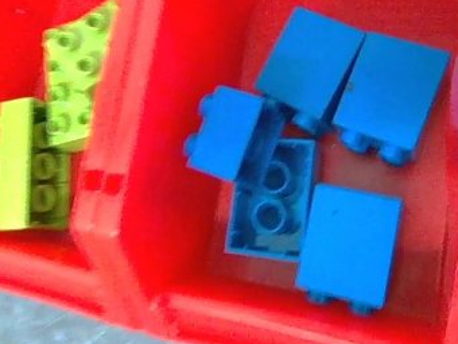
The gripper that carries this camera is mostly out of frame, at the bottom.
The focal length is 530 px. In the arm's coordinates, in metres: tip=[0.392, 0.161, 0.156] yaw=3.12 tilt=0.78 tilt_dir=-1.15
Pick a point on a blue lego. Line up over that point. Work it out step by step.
Blue lego: pixel (352, 230)
Spot straight below the gripper: (346, 304)
Gap right in the image ≈ 0.003 m
Gap up in the image ≈ 0.026 m
Image right, in the arm's axes = (cos(yaw), sin(yaw)) = (cos(3.12), sin(3.12)) = (-1.000, 0.022)
Image up, in the arm's axes = (-sin(yaw), cos(yaw)) = (-0.022, -1.000)
Move = gap right × image right + gap up × image up = 0.003 × (-1.000, 0.022) + 0.026 × (-0.022, -1.000) = (-0.004, -0.026) m
Target = tip + move = (0.392, 0.161) + (-0.004, -0.026) = (0.388, 0.135) m
Distance to move = √((-0.004)² + (-0.026)²) = 0.026 m
Lined up already (within 0.02 m)? 0.026 ≥ 0.02, so no
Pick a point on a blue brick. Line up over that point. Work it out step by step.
Blue brick: pixel (396, 74)
Spot straight below the gripper: (346, 304)
Gap right in the image ≈ 0.023 m
Gap up in the image ≈ 0.082 m
Image right, in the arm's axes = (cos(yaw), sin(yaw)) = (cos(3.12), sin(3.12)) = (-1.000, 0.022)
Image up, in the arm's axes = (-sin(yaw), cos(yaw)) = (-0.022, -1.000)
Move = gap right × image right + gap up × image up = 0.023 × (-1.000, 0.022) + 0.082 × (-0.022, -1.000) = (-0.025, -0.081) m
Target = tip + move = (0.392, 0.161) + (-0.025, -0.081) = (0.367, 0.080) m
Distance to move = √((-0.025)² + (-0.081)²) = 0.085 m
Lined up already (within 0.02 m)? 0.085 ≥ 0.02, so no
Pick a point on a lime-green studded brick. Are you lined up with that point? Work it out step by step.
Lime-green studded brick: pixel (77, 45)
Spot straight below the gripper: (346, 304)
Gap right in the image ≈ -0.112 m
Gap up in the image ≈ 0.112 m
Image right, in the arm's axes = (cos(yaw), sin(yaw)) = (cos(3.12), sin(3.12)) = (-1.000, 0.022)
Image up, in the arm's axes = (-sin(yaw), cos(yaw)) = (-0.022, -1.000)
Move = gap right × image right + gap up × image up = -0.112 × (-1.000, 0.022) + 0.112 × (-0.022, -1.000) = (0.110, -0.114) m
Target = tip + move = (0.392, 0.161) + (0.110, -0.114) = (0.502, 0.047) m
Distance to move = √(0.110² + (-0.114)²) = 0.158 m
Lined up (within 0.02 m)? 0.158 ≥ 0.02, so no
